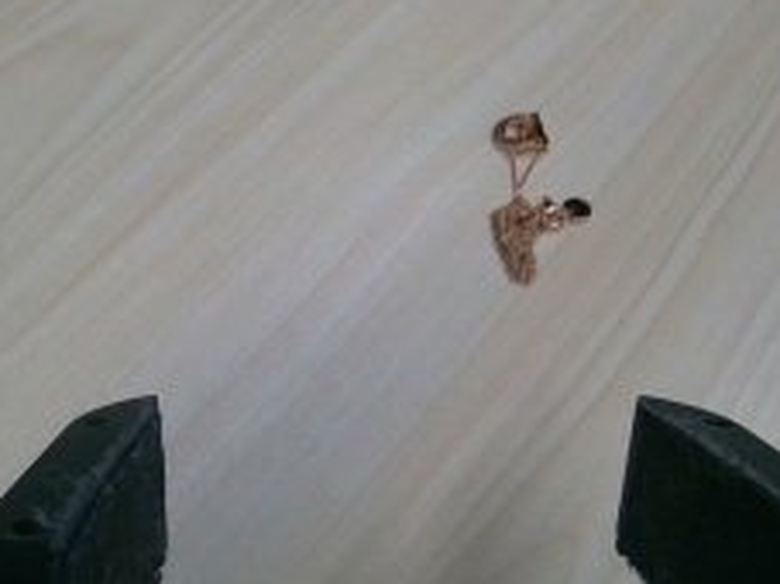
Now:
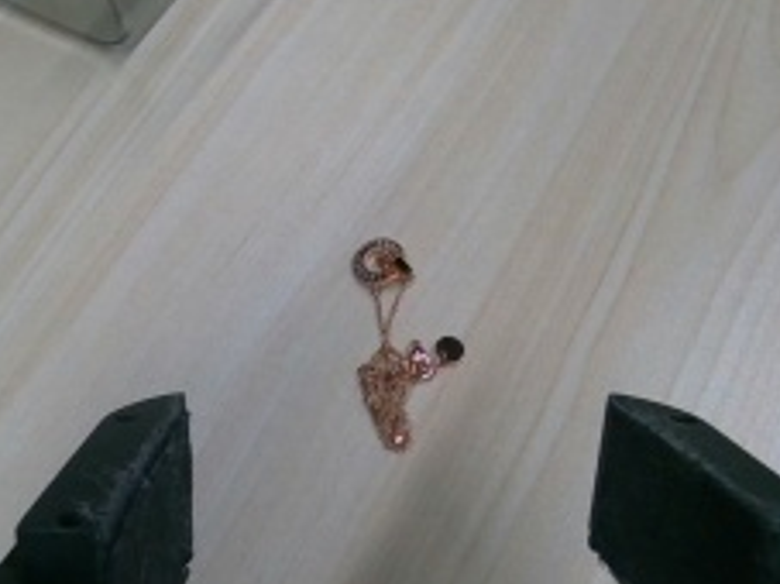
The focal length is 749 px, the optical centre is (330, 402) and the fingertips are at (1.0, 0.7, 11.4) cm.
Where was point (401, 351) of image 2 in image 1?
[533, 203]
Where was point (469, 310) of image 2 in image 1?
[598, 179]
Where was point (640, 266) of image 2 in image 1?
[762, 164]
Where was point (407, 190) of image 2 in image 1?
[548, 81]
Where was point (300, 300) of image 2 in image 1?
[442, 154]
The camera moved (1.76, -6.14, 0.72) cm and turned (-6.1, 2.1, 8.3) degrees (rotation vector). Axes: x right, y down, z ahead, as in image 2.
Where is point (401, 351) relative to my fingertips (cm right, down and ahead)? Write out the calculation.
In image 1: (533, 203)
Lens distortion: small
Corrected for the turn = (533, 203) rotated by (6.1, -2.1, -8.3) degrees = (473, 91)
Disparity in y = 91 − 351 = -260 px
Pixels from centre = 91 − 402 = -311 px
Depth = (focal length × move down − pixels from centre × move ahead) ÷ disparity = (749 × (-6.14) − (-311) × 0.72) ÷ (-260) = (-4598.86 − (-223.92)) ÷ (-260) = -4374.94 ÷ (-260) = 16.8 cm
Right of the camera = (x − centre x) × depth ÷ focal length = (401 − 330) × 16.8 ÷ 749 = 1.6 cm
Down from the camera = (y − centre y) × depth ÷ focal length = (351 − 402) × 16.8 ÷ 749 = -1.1 cm
Offset = (right, down, depth) − fingertips = (1.6, -1.1, 16.8) − (1.0, 0.7, 11.4) = (0.6, -1.8, 5.4) cm
Between the fingers? no
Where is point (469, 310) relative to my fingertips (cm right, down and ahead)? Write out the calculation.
In image 1: (598, 179)
Lens distortion: small
Corrected for the turn = (598, 179) rotated by (6.1, -2.1, -8.3) degrees = (536, 56)
Disparity in y = 56 − 310 = -254 px
Pixels from centre = 56 − 402 = -346 px
Depth = (focal length × move down − pixels from centre × move ahead) ÷ disparity = (749 × (-6.14) − (-346) × 0.72) ÷ (-254) = (-4598.86 − (-249.12)) ÷ (-254) = -4349.74 ÷ (-254) = 17.1 cm
Right of the camera = (x − centre x) × depth ÷ focal length = (469 − 330) × 17.1 ÷ 749 = 3.2 cm
Down from the camera = (y − centre y) × depth ÷ focal length = (310 − 402) × 17.1 ÷ 749 = -2.1 cm
Offset = (right, down, depth) − fingertips = (3.2, -2.1, 17.1) − (1.0, 0.7, 11.4) = (2.2, -2.8, 5.7) cm
Between the fingers? no
